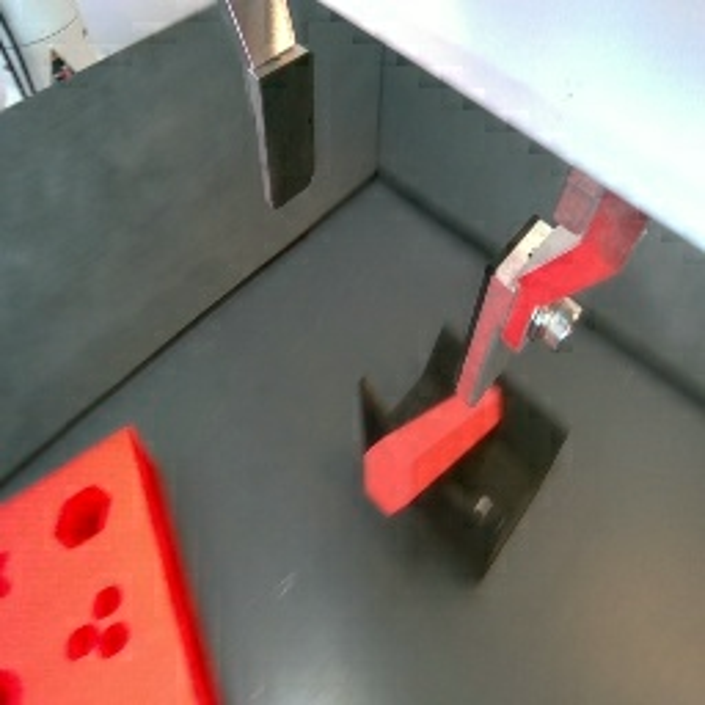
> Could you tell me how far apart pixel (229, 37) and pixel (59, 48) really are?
8.8 inches.
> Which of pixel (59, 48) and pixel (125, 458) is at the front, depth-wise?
Pixel (125, 458).
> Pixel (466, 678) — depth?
11.1 inches.
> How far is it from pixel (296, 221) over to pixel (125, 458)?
10.7 inches.
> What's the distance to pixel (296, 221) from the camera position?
19.8 inches.
